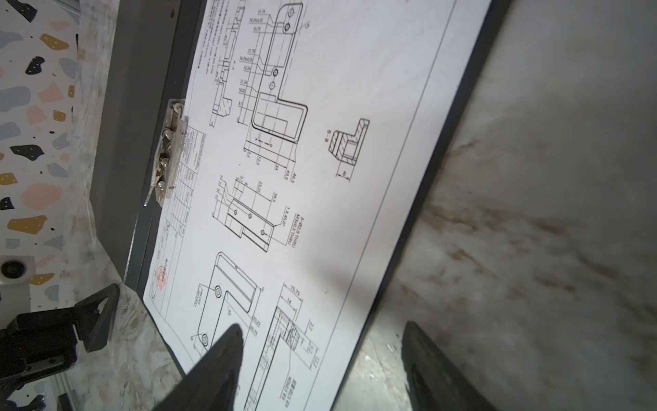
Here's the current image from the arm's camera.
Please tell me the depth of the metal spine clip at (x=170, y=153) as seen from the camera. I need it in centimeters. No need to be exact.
22
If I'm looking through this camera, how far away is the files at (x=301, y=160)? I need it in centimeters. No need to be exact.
13
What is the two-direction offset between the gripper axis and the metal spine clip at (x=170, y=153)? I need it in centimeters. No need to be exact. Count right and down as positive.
[-14, -3]
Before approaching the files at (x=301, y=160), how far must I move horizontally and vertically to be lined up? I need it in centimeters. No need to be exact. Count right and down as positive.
[-1, -5]
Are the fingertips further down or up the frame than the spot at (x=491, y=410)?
up
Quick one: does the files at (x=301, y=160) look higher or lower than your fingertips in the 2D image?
higher
